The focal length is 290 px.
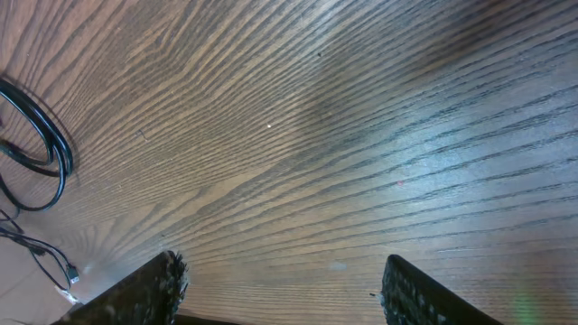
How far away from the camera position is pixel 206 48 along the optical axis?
14.5 cm

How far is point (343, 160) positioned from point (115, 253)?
0.403 m

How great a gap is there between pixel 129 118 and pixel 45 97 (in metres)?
0.092

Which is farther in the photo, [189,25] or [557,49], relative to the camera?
[189,25]

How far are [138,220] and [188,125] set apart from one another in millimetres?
180

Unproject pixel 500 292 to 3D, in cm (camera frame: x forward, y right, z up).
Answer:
(16.3, 12.1, -7.4)

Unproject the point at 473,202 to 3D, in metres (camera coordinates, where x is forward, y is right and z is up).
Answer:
(0.136, 0.088, -0.019)

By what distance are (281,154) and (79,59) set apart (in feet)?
0.489

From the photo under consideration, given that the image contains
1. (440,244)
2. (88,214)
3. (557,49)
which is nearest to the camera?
(557,49)

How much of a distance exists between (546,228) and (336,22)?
5.09 inches

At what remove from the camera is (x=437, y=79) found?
0.111 m

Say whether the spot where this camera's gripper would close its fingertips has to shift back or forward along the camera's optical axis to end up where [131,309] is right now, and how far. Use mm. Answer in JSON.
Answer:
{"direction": "back", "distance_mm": 32}

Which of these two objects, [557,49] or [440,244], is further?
[440,244]

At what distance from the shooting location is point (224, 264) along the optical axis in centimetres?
28.8

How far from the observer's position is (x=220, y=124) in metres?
0.172

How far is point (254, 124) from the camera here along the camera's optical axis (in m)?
0.162

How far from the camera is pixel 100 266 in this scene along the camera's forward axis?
501 mm

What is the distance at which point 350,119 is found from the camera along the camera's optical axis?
0.136 meters

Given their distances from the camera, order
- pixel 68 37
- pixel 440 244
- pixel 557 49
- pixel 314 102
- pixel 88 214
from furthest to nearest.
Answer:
pixel 88 214
pixel 68 37
pixel 440 244
pixel 314 102
pixel 557 49

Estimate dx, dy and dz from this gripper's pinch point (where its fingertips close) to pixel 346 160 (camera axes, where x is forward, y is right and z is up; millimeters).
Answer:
(57, 31, 35)

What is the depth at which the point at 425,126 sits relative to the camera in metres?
0.124

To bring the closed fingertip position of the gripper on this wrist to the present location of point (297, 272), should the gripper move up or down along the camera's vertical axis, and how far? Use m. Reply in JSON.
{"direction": "down", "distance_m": 0.056}

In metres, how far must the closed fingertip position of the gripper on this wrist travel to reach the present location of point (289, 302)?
0.212

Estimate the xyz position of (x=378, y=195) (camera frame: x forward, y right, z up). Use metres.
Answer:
(0.157, 0.049, -0.018)

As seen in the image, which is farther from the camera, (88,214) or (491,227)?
(88,214)

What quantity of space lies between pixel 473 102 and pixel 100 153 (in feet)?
0.902

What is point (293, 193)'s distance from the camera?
0.183 m
